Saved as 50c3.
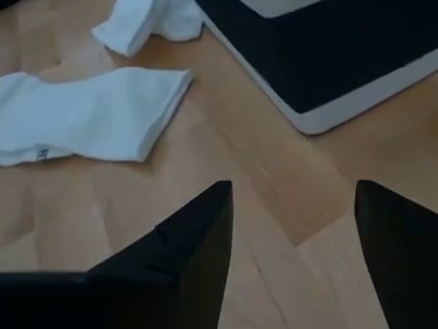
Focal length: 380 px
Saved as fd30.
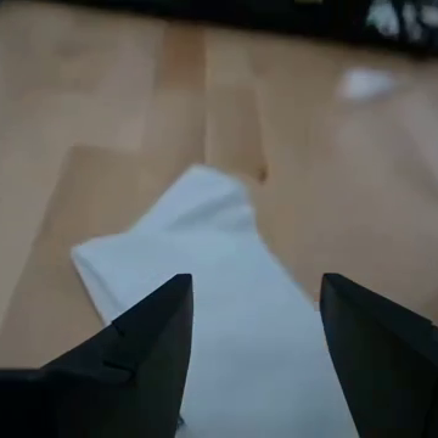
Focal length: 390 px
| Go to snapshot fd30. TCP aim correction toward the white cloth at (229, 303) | 1cm to the left and 5cm down |
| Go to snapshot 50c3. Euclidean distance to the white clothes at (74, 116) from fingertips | 25cm |
